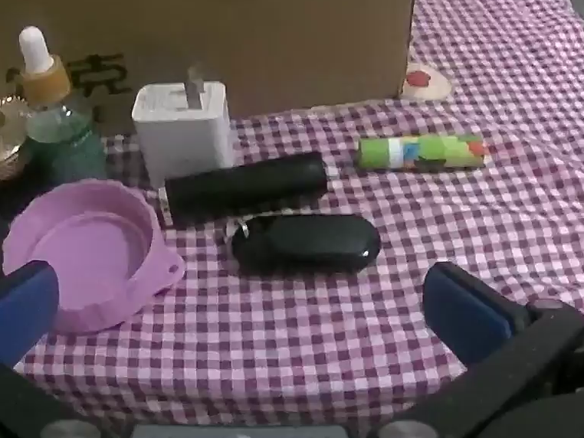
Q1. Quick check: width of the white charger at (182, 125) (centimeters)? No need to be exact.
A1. Just about 6 cm.

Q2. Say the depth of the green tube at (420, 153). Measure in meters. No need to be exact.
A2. It's 0.33 m away.

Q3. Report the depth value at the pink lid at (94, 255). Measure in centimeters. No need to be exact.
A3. Its depth is about 33 cm.

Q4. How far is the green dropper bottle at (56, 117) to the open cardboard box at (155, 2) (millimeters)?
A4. I'd say 90 mm.

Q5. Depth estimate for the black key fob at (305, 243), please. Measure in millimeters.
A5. About 297 mm.

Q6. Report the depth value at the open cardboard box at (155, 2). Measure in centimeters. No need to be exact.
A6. About 31 cm.

